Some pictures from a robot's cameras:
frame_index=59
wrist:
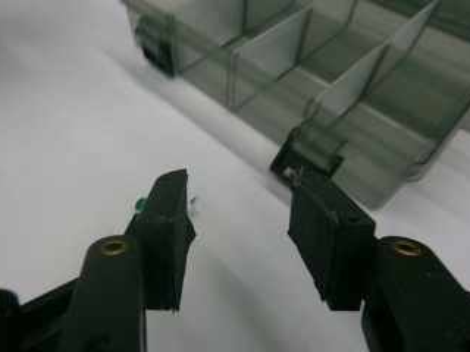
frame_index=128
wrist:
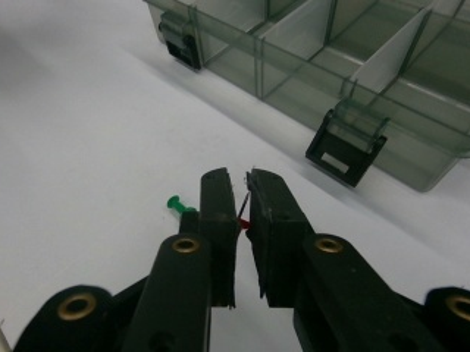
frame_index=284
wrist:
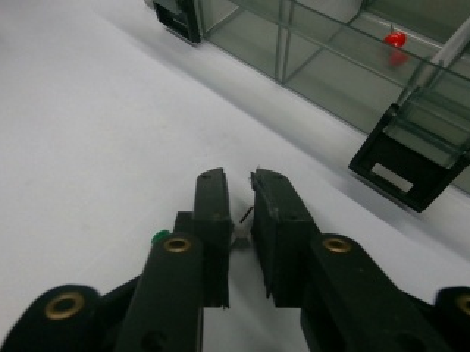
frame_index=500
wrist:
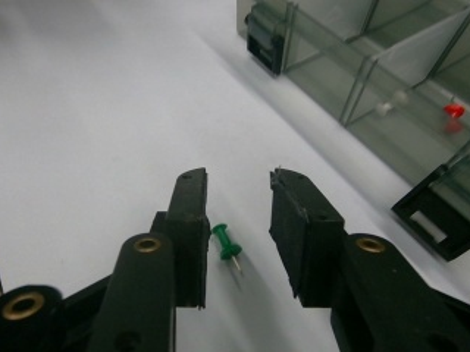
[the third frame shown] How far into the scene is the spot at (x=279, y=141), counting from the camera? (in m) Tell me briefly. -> About 0.129 m from the camera.
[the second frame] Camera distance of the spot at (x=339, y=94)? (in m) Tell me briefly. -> It's 0.137 m away.
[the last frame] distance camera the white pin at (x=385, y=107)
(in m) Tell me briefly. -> Maybe 0.133 m.
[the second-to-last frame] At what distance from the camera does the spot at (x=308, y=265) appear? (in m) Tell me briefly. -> Looks like 0.069 m.
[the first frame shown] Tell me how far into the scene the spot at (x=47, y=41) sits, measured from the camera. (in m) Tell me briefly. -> About 0.222 m.
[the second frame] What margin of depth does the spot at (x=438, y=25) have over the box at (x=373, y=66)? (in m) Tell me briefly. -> Around 0.024 m, I think.
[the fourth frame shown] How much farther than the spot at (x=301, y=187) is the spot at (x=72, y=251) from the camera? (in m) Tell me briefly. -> It's 0.045 m deeper.
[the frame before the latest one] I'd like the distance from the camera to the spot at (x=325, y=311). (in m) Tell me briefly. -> Close to 0.063 m.
